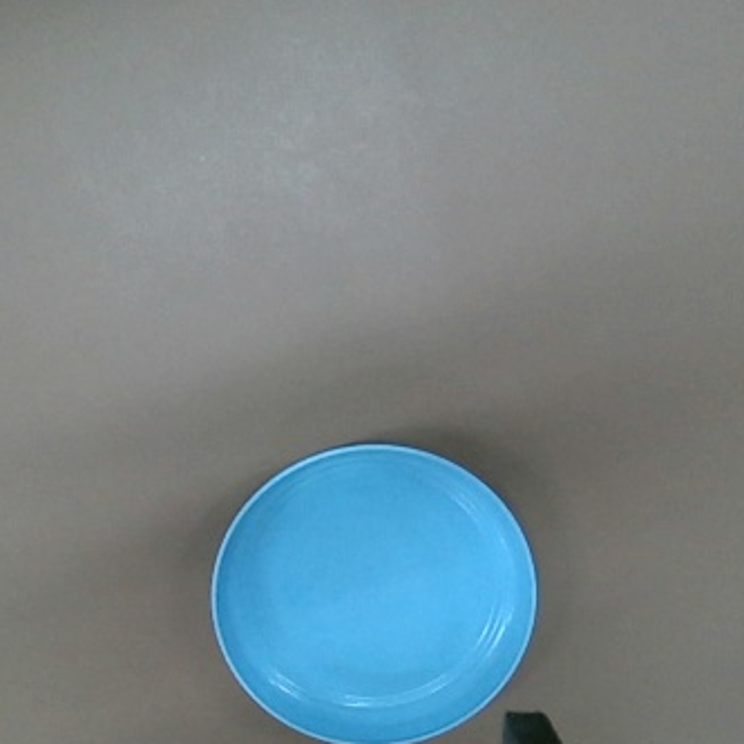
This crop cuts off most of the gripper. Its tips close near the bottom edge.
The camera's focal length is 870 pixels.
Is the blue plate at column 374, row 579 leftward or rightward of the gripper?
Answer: Right
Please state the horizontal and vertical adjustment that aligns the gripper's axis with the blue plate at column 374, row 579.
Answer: 5.3 centimeters right, 8.0 centimeters down
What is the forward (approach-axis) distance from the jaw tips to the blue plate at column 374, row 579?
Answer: 37.2 centimeters
